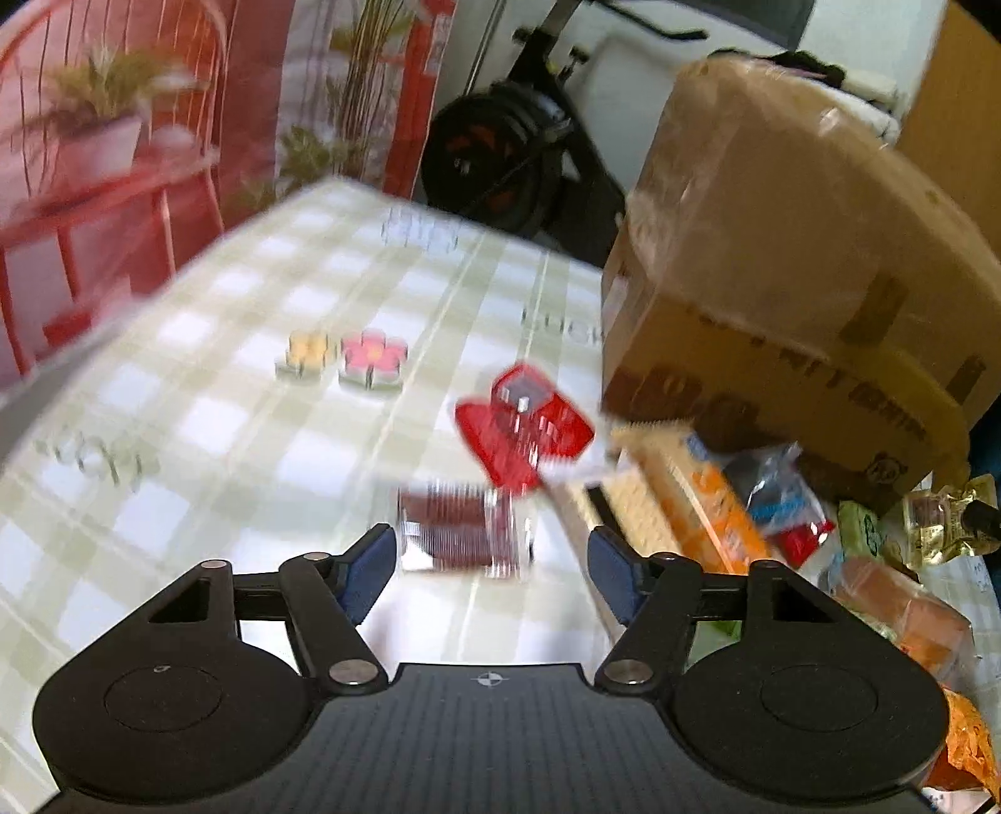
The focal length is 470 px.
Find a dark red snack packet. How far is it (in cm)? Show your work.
Position in the image: (463, 530)
Edge pixels: (398, 525), (517, 533)
Span in pixels = sqrt((517 - 398)^2 + (533 - 525)^2) = 119 px
Actual span: about 6.1 cm
Depth = focal length * actual span / span in pixels = 470 * 6.1 / 119 = 24.1 cm
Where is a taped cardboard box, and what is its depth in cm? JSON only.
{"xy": [788, 282], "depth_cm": 20.4}
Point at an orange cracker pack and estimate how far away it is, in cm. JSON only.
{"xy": [700, 494], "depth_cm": 23.8}
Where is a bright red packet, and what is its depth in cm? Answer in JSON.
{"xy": [522, 422], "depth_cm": 27.5}
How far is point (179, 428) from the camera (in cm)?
21.8
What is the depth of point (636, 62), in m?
1.06
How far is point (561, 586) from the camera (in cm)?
22.4
